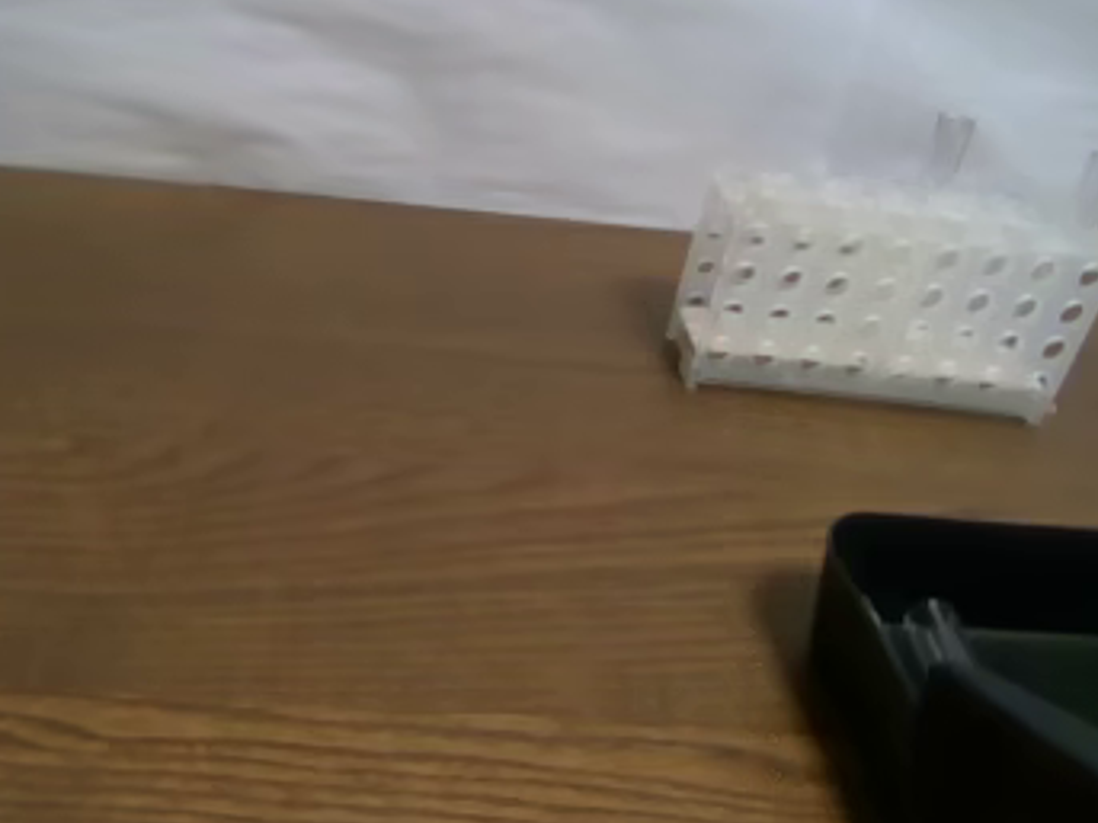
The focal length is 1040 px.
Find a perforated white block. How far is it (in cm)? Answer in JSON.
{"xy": [881, 293], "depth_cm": 46.7}
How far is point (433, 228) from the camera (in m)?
0.608
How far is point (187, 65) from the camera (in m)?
0.593
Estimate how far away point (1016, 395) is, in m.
0.488
